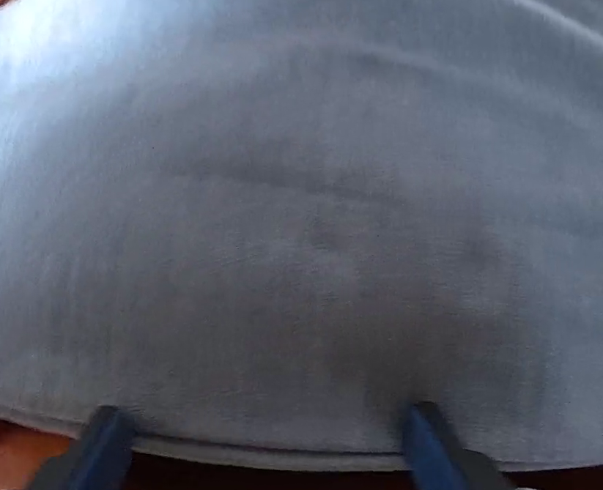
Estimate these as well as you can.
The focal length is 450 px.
(1) camera to the spot at pixel 394,422 longer than camera to the spot at pixel 136,76? (Y/N)
Solution: N
(2) Estimate the camera's range to the spot at pixel 355,392.
Solution: Approximately 0.107 m.
(3) how far between the pants at 305,182 and the spot at pixel 108,86
Solution: Roughly 0.077 m in a straight line.
